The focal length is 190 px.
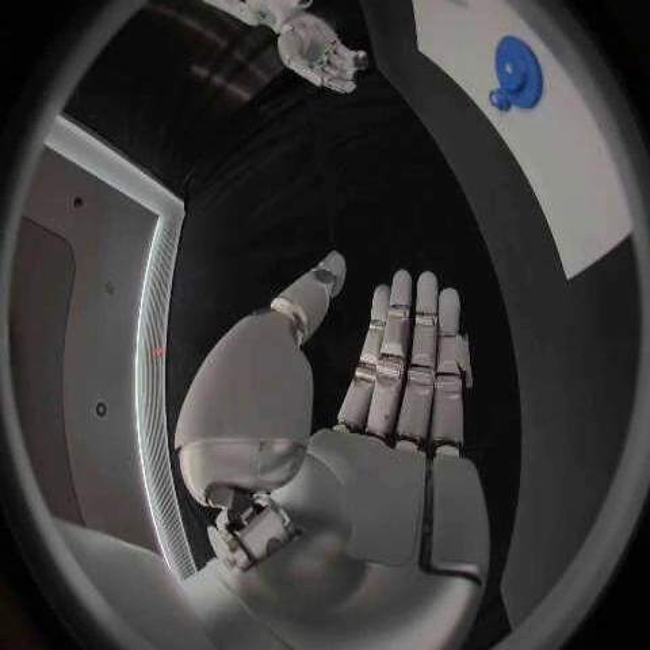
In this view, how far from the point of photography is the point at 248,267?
0.78 meters

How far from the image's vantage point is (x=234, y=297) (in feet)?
2.59

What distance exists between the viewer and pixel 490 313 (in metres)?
0.39

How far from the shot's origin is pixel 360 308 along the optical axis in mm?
565

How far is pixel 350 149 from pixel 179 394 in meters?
1.41

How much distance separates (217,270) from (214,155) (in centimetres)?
85.9

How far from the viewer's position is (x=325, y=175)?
2.295ft

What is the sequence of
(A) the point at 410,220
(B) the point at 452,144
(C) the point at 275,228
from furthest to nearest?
(C) the point at 275,228, (A) the point at 410,220, (B) the point at 452,144

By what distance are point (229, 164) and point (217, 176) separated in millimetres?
135

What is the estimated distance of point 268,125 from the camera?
0.94m

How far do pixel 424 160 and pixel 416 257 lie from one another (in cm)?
35.8

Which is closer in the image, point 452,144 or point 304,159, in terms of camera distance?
point 452,144

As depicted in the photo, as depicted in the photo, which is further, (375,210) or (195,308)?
(195,308)

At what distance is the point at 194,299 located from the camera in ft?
3.10

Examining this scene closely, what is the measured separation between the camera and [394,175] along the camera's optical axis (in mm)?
588

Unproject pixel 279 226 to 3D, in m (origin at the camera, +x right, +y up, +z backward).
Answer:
(-0.212, 0.347, -0.747)

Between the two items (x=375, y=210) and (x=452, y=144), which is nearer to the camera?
(x=452, y=144)

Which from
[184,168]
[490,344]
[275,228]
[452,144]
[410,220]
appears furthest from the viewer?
[184,168]

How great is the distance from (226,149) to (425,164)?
4.415ft

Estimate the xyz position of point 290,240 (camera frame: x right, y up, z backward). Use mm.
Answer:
(-153, 279, -712)

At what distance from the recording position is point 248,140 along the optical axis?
99.9cm

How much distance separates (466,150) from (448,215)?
14.48 inches

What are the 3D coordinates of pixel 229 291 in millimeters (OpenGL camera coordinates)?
(-476, 133, -813)
